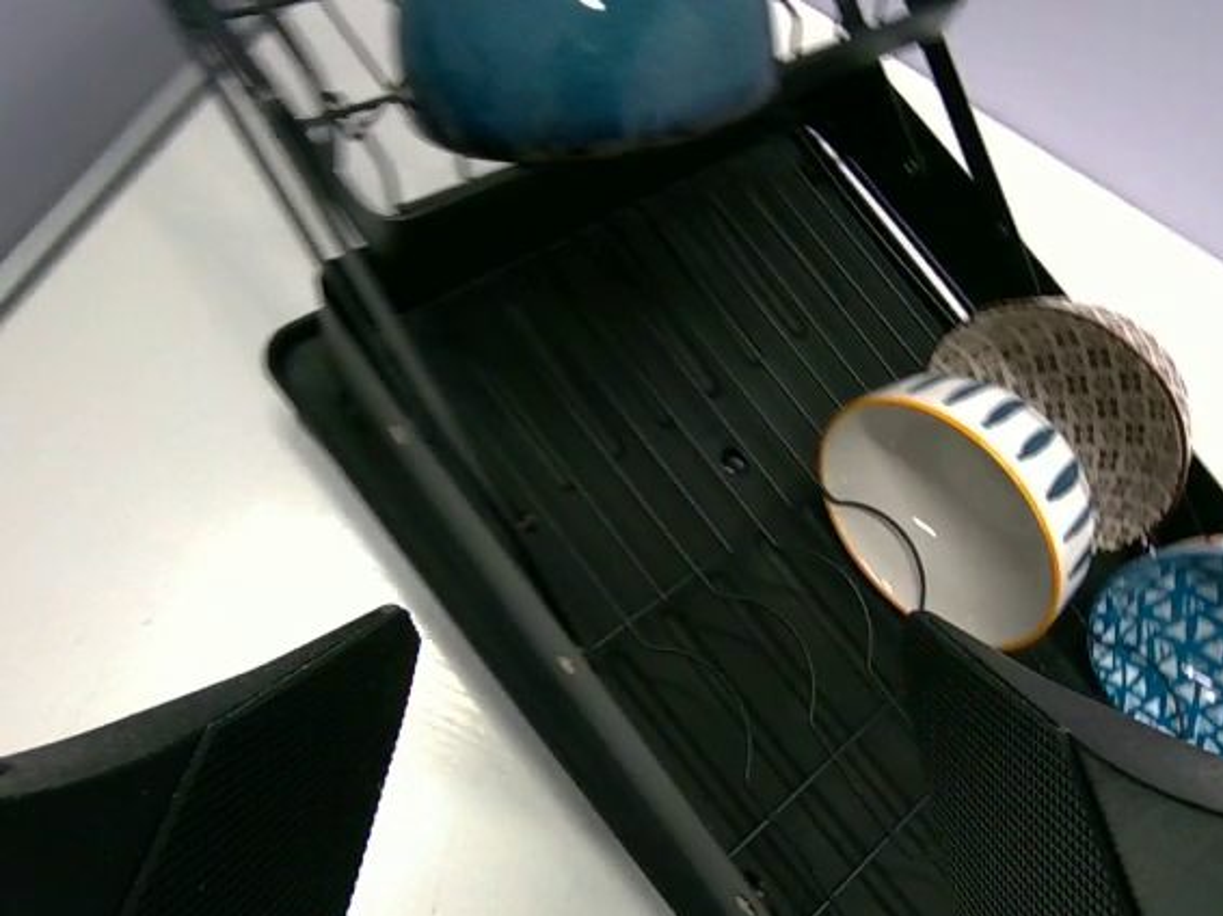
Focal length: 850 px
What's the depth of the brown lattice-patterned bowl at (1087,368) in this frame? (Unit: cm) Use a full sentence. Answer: The camera is separated from the brown lattice-patterned bowl at (1087,368) by 33.7 cm.
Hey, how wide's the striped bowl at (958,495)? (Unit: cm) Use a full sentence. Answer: The real width of the striped bowl at (958,495) is roughly 10.2 cm.
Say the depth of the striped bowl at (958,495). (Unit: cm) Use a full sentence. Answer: The z-distance from the camera to the striped bowl at (958,495) is 33.5 cm.
